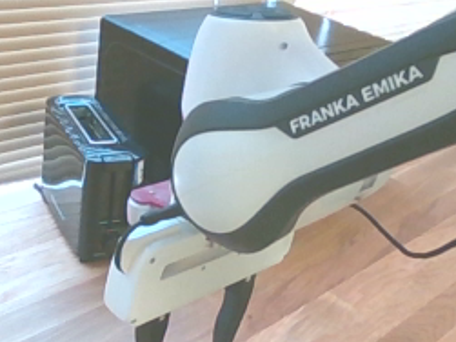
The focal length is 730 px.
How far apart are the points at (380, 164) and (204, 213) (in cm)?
11.8
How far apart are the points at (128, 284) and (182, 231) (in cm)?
6.0
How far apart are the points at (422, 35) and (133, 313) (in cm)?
32.8
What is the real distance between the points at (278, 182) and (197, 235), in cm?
18.7
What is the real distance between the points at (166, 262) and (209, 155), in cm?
17.2
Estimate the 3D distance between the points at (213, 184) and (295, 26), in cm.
15.9
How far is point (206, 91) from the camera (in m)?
0.546
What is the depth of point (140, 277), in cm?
56.5
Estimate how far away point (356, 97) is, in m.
0.387
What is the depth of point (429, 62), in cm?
36.4
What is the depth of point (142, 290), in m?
0.573
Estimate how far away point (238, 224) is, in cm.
44.1
